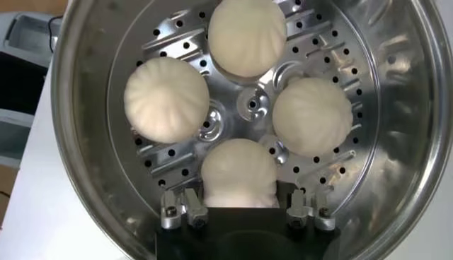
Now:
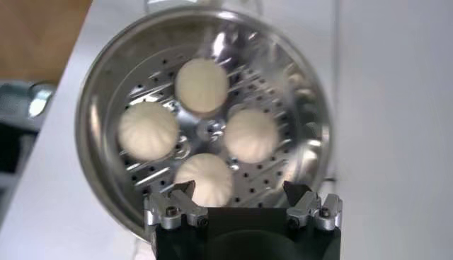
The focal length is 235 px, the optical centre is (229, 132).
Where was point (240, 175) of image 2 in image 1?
[288, 170]
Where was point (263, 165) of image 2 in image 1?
[322, 158]
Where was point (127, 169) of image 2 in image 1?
[140, 151]
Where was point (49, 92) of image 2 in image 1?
hidden
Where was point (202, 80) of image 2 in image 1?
[249, 29]
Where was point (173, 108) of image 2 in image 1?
[203, 69]
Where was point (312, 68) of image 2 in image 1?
[438, 16]
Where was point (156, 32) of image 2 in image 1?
out of view
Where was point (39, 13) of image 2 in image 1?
out of view
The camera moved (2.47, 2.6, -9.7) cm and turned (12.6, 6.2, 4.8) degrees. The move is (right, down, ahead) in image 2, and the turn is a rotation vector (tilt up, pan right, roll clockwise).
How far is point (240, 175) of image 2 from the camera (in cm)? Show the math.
Same point in image 1: (288, 170)
Lens distortion: small
Without the rotation = (288, 170) rotated by (-12.6, -6.2, -4.8) degrees = (269, 220)
Shift in y = 220 - 175 = 45 px
Pixels from centre = 220 - 132 = 88 px
Depth = (focal length × move down - pixels from centre × move ahead) / shift = (235 × 2.6 - 88 × (-9.7)) / 45 = (611 - (-853.6)) / 45 = 1464.6 / 45 = 32.5 cm
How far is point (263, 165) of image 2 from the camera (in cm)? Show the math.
Same point in image 1: (322, 158)
Lens distortion: small
Without the rotation = (322, 158) rotated by (-12.6, -6.2, -4.8) degrees = (301, 203)
Shift in x = 301 - 263 = 38 px
Pixels from centre = 301 - 229 = 72 px
Depth = (focal length × move right - pixels from centre × move ahead) / shift = (235 × 2.47 - 72 × (-9.7)) / 38 = (580.45 - (-698.4)) / 38 = 1278.85 / 38 = 33.7 cm
